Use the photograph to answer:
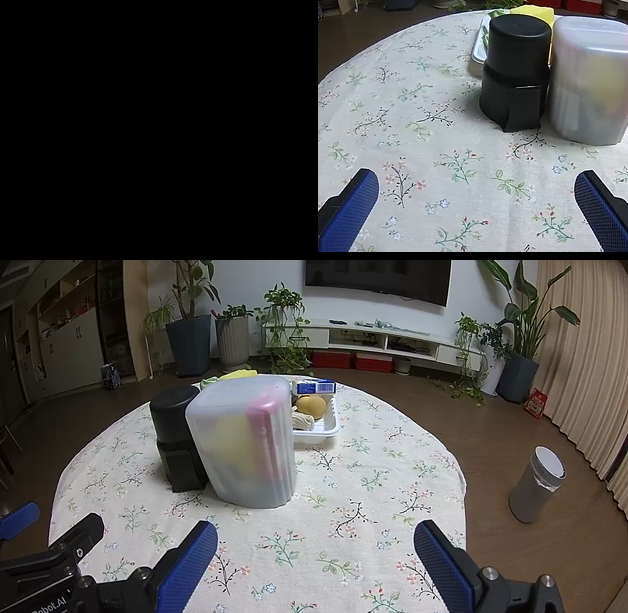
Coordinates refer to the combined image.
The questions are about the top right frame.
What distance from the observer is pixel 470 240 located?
193mm

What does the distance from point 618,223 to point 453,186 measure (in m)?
0.180

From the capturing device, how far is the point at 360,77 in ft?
1.191

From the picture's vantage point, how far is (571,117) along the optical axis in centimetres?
24.5

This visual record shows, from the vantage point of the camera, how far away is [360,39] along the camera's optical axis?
1.531 m

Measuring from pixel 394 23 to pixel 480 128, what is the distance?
1713 mm

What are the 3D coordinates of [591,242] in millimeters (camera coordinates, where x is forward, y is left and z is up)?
(182, -108, -110)

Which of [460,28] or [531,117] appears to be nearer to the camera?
[531,117]

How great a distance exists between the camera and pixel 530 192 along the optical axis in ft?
0.736

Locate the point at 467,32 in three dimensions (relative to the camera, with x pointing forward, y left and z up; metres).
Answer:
(0.466, 0.012, 0.192)

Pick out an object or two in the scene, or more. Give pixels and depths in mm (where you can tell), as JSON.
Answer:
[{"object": "black cylindrical container", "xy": [518, 71], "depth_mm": 241}, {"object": "translucent plastic bin", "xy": [598, 79], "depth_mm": 206}, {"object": "round floral table", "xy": [461, 204], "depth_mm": 218}, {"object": "yellow sponge", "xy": [533, 11]}]

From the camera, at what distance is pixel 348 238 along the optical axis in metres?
0.077

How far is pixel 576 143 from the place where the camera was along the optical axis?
26.5 centimetres

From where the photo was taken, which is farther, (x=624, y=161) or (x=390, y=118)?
(x=390, y=118)

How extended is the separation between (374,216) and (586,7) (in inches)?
86.73

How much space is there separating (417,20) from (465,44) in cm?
148.0

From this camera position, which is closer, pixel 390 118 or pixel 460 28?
pixel 390 118

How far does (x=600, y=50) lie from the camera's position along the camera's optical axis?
0.621 ft
